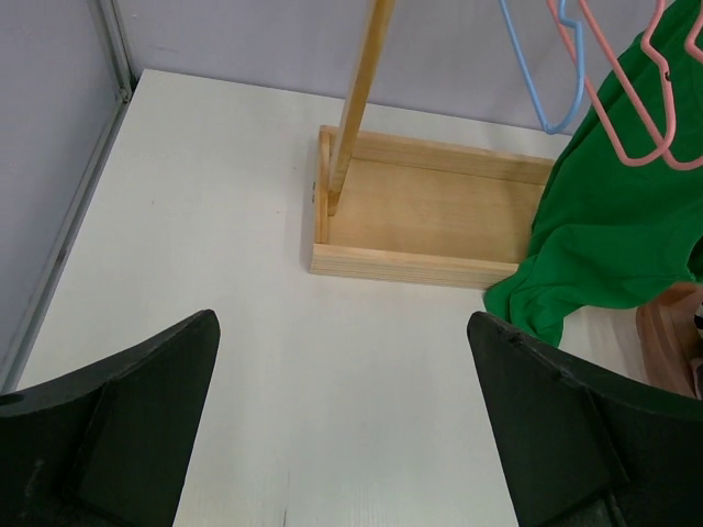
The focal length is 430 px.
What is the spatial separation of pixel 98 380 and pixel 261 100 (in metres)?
0.725

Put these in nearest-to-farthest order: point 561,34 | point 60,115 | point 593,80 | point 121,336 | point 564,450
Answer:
point 564,450
point 121,336
point 60,115
point 561,34
point 593,80

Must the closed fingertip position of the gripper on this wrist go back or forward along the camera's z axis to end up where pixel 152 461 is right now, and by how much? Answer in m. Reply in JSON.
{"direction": "back", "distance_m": 0.051}

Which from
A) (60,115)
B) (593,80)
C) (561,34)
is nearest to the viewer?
(60,115)

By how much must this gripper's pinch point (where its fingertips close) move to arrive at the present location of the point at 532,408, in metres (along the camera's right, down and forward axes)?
(0.044, 0.014, -0.048)

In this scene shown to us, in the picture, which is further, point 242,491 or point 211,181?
point 211,181

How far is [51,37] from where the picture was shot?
0.518m

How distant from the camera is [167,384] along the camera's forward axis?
106 mm

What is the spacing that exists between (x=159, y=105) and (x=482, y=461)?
0.692m

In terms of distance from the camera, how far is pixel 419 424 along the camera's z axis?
49.6cm

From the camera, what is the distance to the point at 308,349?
518 millimetres

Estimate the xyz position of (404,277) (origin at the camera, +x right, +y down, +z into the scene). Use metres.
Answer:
(0.070, 0.013, 0.582)

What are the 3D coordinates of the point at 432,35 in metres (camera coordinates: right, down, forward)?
(0.127, -0.372, 0.681)

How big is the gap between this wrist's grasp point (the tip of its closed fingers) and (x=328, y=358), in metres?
0.380

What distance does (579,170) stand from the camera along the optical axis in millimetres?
579

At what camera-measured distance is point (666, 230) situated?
0.435m

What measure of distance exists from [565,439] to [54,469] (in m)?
0.091

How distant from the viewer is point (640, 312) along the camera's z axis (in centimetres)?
58.2

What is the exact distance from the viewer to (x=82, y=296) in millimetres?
499

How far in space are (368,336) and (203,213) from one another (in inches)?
11.11

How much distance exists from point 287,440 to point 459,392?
0.706 ft

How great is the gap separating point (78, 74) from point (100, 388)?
67.2 centimetres

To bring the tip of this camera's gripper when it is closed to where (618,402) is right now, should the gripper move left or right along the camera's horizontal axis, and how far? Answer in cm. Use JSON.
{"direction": "right", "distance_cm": 4.7}

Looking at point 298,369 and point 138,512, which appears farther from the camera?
point 298,369

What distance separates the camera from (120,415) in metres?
0.084

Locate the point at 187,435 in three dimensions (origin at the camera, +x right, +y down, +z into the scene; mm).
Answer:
(-47, 47, 120)

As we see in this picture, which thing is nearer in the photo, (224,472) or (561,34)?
(224,472)
